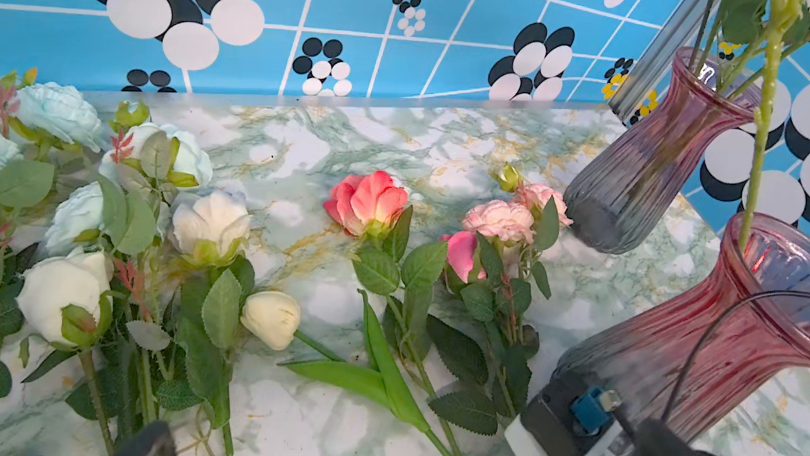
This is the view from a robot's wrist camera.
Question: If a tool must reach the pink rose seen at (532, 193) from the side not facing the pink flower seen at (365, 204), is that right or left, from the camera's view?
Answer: Right.

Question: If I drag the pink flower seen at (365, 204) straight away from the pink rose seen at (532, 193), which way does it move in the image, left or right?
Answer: Left.

